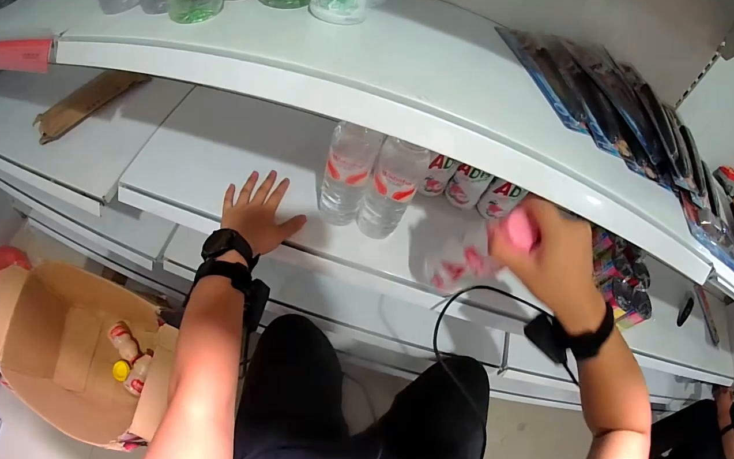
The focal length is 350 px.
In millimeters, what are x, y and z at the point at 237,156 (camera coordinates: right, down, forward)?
(-229, -131, 587)

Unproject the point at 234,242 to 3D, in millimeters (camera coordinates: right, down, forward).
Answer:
(-161, 15, 408)

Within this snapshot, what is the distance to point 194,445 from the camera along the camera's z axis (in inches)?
9.08

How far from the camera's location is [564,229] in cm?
29.0

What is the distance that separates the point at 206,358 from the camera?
0.297 metres

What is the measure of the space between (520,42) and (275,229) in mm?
445

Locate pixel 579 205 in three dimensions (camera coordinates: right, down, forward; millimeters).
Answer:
(198, -24, 286)

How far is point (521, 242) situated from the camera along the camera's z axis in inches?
12.39

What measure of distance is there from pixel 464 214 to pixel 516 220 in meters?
0.332

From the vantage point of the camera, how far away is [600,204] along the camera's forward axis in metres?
0.284

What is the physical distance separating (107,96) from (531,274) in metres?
0.821

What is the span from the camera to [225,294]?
1.180 feet

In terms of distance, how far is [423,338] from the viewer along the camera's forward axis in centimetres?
80.5

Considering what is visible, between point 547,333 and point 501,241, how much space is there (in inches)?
5.24

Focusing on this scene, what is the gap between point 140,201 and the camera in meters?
0.516

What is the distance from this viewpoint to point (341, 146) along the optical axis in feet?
1.492
